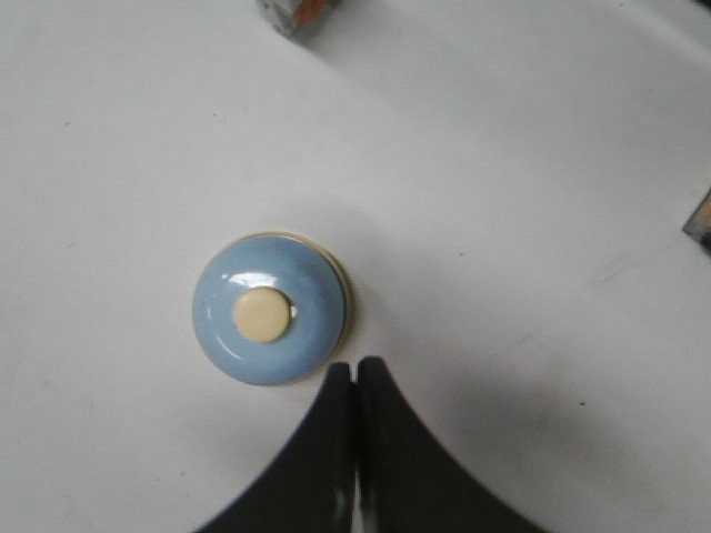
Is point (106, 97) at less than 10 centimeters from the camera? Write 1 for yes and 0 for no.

0

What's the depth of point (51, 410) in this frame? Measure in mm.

I'd estimate 233 millimeters.

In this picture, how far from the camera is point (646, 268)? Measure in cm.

23.6 centimeters or so.

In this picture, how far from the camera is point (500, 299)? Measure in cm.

It's roughly 23.6 centimeters from the lens.

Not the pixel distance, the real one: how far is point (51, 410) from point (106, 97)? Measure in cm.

Just about 13.6 centimeters.

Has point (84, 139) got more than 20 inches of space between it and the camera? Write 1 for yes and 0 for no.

0

